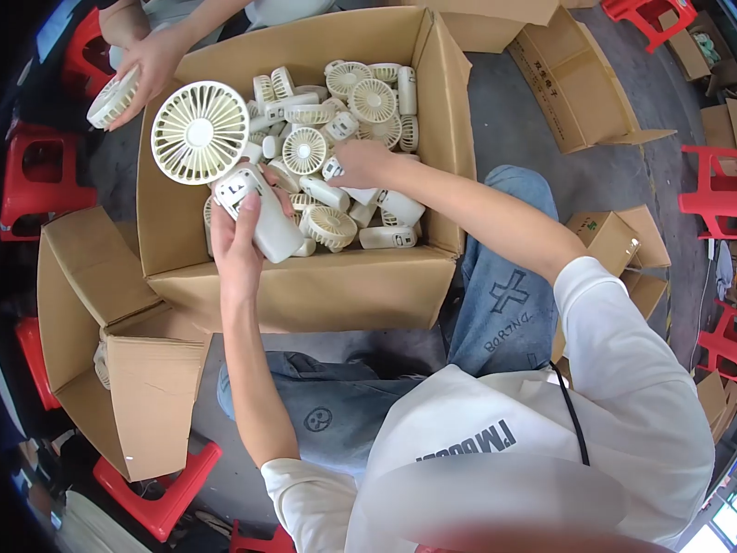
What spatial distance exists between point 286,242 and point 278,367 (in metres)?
0.192

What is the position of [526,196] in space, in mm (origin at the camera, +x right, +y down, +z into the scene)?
(194, -101, 302)

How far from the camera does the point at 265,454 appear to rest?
291 millimetres

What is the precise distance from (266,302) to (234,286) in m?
0.169

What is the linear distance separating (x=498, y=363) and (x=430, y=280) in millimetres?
153

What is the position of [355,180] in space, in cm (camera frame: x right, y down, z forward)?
(-2.0, -13.6, 38.6)

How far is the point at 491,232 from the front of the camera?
29.4 cm

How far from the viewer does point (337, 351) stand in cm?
70.8

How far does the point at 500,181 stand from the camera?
31.8 centimetres

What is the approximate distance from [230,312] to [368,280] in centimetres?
18.7

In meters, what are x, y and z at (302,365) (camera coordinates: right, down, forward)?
(-0.103, 0.136, 0.414)

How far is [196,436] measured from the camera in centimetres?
77.6

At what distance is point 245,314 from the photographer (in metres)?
0.277

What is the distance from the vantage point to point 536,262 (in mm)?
269

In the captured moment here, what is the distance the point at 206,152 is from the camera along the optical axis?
0.627 ft

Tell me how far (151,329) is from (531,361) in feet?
2.365

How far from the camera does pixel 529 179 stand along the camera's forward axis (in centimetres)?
30.6
